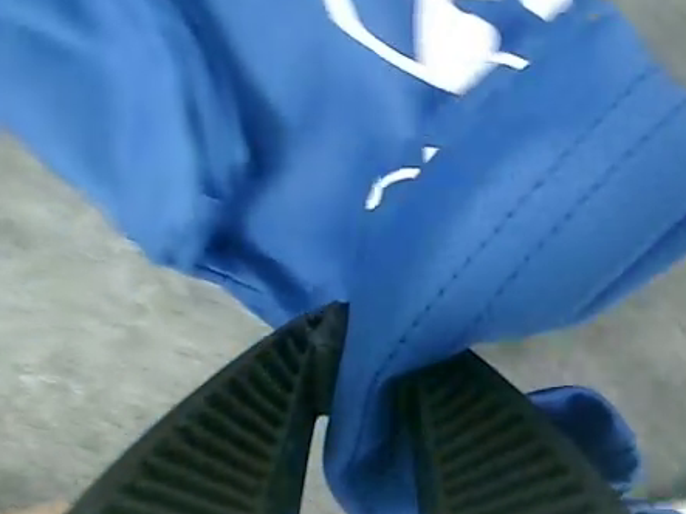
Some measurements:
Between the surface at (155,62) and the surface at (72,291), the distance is 9.0 cm.
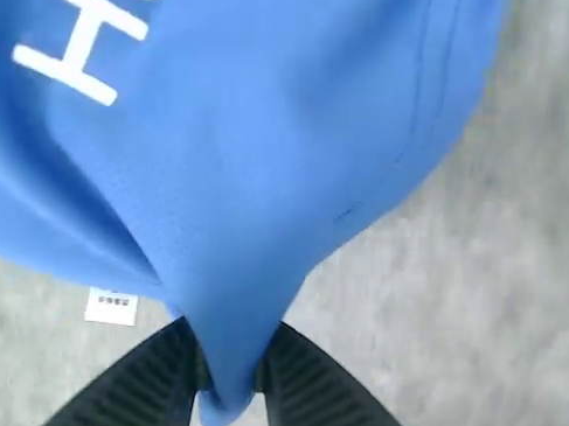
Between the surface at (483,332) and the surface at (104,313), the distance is 14.3 cm.
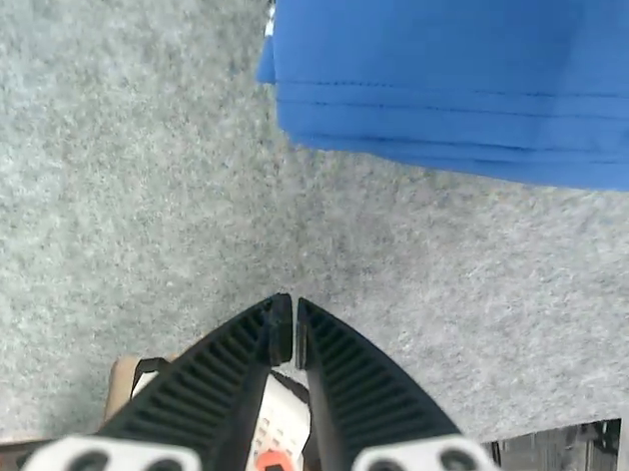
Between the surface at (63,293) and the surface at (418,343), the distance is 19.0 cm.
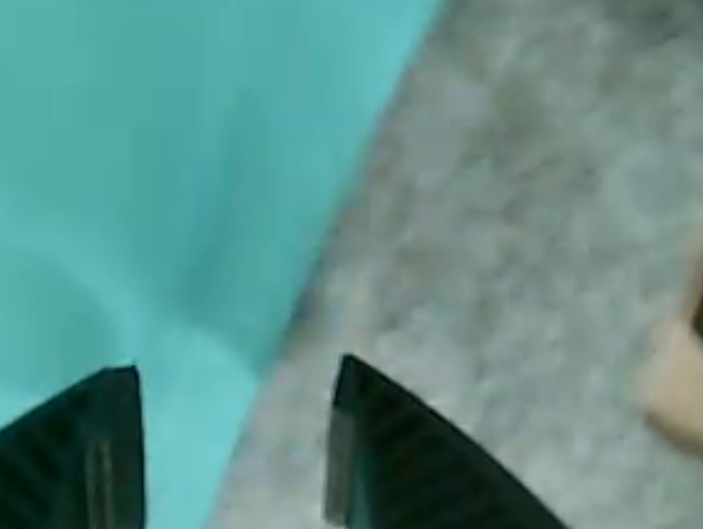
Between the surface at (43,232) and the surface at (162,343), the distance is 2.1 cm.
